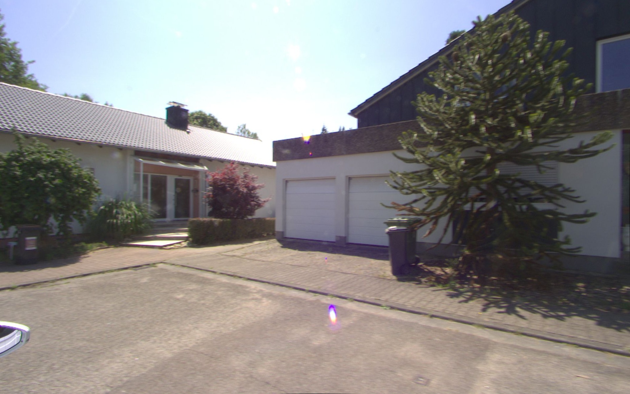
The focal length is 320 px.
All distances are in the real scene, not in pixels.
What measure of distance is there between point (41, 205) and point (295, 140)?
291 inches

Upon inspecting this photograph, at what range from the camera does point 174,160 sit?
1492 centimetres

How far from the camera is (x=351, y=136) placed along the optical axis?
1013cm

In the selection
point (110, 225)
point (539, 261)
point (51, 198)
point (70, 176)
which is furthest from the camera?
point (110, 225)

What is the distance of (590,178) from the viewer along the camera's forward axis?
6799 millimetres

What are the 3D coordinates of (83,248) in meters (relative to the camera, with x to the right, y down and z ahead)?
(-6.79, 1.27, 9.42)

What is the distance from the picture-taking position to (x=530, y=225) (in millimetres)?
6011

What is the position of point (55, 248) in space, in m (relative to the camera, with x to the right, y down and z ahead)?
(-7.09, 1.19, 8.78)

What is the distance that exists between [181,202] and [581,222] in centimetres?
1498

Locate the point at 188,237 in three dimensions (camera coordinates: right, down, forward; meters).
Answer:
(-4.77, 1.26, 12.12)

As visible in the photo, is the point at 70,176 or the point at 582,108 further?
the point at 70,176

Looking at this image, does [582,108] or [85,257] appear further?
[85,257]

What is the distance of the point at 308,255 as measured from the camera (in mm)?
8951

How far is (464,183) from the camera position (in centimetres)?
585

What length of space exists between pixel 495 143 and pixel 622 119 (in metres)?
2.92

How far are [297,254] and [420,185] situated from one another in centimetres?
390

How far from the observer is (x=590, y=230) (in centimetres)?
678

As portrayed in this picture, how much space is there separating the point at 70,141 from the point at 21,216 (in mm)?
4392

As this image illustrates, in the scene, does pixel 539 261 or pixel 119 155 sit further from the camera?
pixel 119 155

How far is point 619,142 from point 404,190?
14.2ft

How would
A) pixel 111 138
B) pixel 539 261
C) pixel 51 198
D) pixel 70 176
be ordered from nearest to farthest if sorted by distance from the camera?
pixel 539 261 < pixel 51 198 < pixel 70 176 < pixel 111 138

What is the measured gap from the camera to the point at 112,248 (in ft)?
34.3

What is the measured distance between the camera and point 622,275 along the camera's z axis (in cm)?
626
